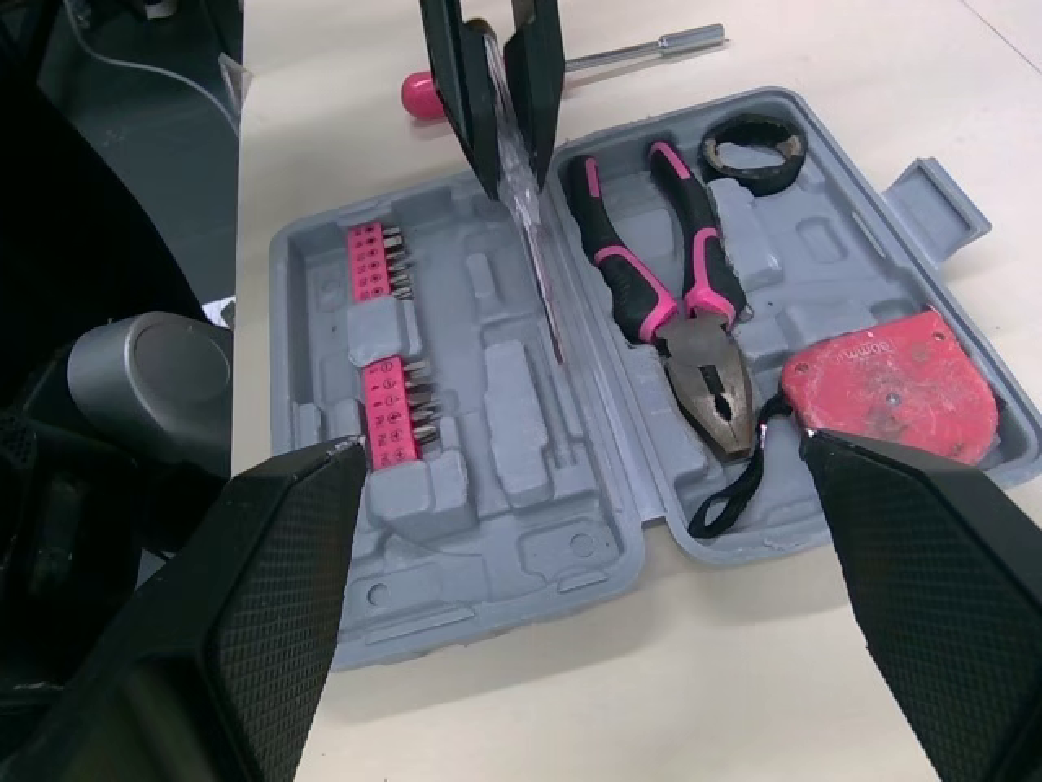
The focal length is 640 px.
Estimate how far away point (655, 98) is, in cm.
32.4
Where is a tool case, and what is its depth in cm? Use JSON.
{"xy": [515, 525], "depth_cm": 21.3}
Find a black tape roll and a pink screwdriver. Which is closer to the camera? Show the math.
Black tape roll: pixel (746, 129), depth ≈ 28.4 cm
Pink screwdriver: pixel (420, 101), depth ≈ 32.7 cm
Comparison: 28.4 < 32.7
Answer: black tape roll
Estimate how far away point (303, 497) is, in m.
0.075
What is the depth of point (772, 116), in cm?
28.4
